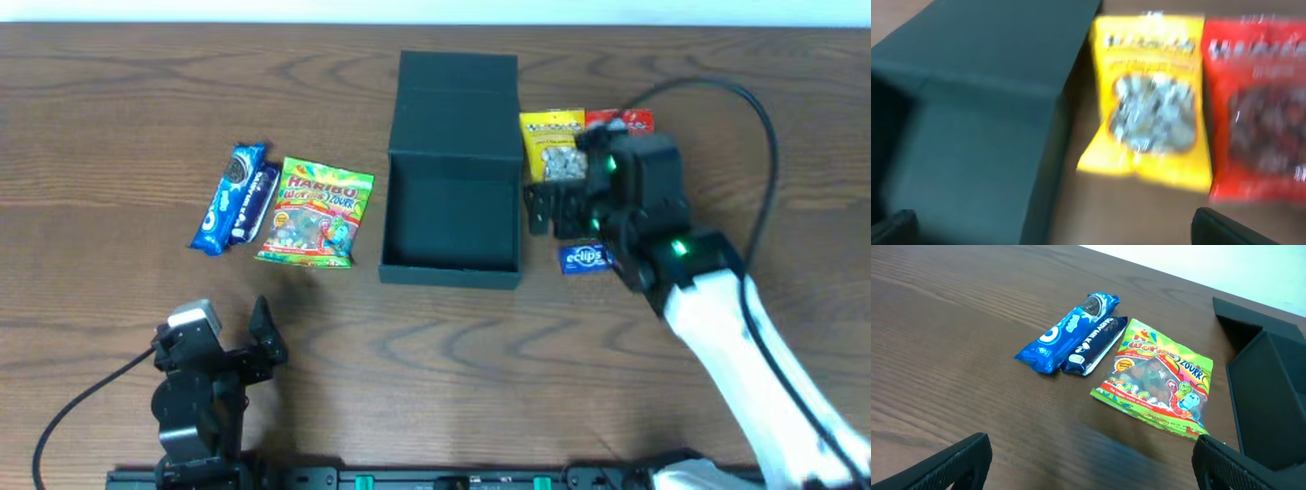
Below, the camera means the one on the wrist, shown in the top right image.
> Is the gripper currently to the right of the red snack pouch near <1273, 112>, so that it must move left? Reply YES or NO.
NO
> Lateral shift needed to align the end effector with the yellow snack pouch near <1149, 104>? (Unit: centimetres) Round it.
9 cm to the right
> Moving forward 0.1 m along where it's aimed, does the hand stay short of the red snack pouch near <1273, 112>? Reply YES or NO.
YES
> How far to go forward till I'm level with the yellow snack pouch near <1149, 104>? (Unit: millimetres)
166 mm
